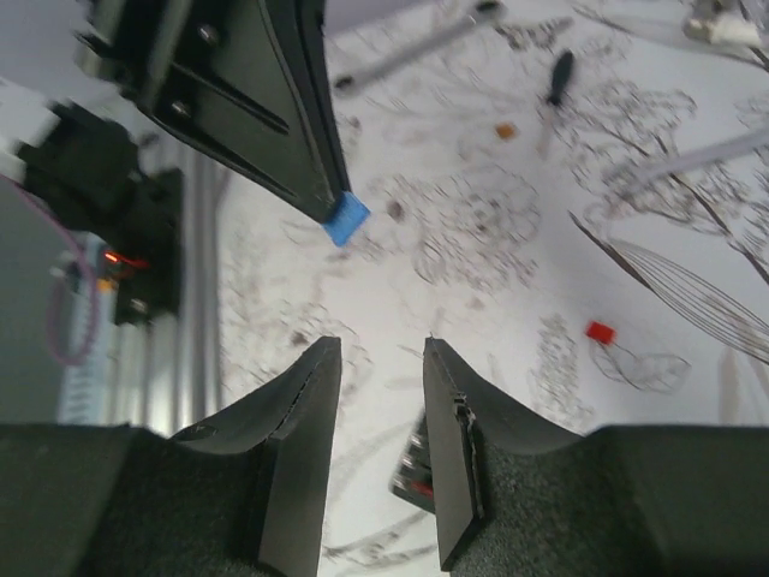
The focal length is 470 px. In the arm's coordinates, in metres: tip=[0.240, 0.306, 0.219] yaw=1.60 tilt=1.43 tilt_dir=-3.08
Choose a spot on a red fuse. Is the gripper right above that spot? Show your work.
Red fuse: pixel (602, 333)
Going straight down, the gripper lands at: (442, 474)
Error right in the image ≈ 0.125 m
Error up in the image ≈ 0.092 m
Image right, in the arm's axes = (cos(yaw), sin(yaw)) = (cos(1.60), sin(1.60)) = (-0.029, 1.000)
Image up, in the arm's axes = (-sin(yaw), cos(yaw)) = (-1.000, -0.029)
Move = error right · image right + error up · image up = 0.125 · (-0.029, 1.000) + 0.092 · (-1.000, -0.029) = (-0.096, 0.122) m
New position = tip + move = (0.240, 0.306) + (-0.096, 0.122) = (0.144, 0.428) m
Length of the move = √((-0.096)² + 0.122²) = 0.155 m
Lined up (within 0.02 m)? 0.155 ≥ 0.02, so no
